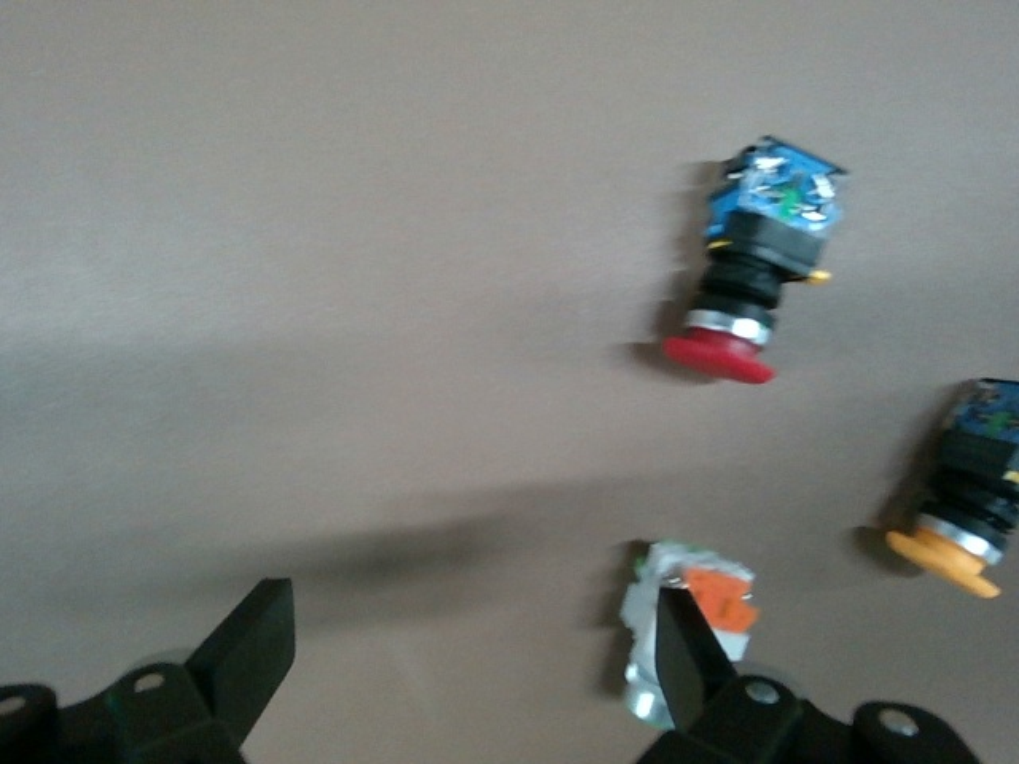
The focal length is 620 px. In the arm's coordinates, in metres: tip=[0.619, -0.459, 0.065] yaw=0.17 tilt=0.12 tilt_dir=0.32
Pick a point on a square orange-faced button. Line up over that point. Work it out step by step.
Square orange-faced button: pixel (725, 599)
Going straight down, the gripper lands at: (464, 541)
Error right in the image ≈ 0.091 m
Error up in the image ≈ -0.017 m
Image right, in the arm's axes = (cos(yaw), sin(yaw)) = (cos(0.17), sin(0.17)) = (0.986, 0.169)
Image up, in the arm's axes = (-sin(yaw), cos(yaw)) = (-0.169, 0.986)
Move = error right × image right + error up × image up = 0.091 × (0.986, 0.169) + (-0.017) × (-0.169, 0.986) = (0.093, -0.001) m
New position = tip + move = (0.619, -0.459) + (0.093, -0.001) = (0.712, -0.460) m
Length of the move = √(0.093² + (-0.001)²) = 0.093 m
Lined up to begin with (within 0.02 m)? 0.093 ≥ 0.02, so no
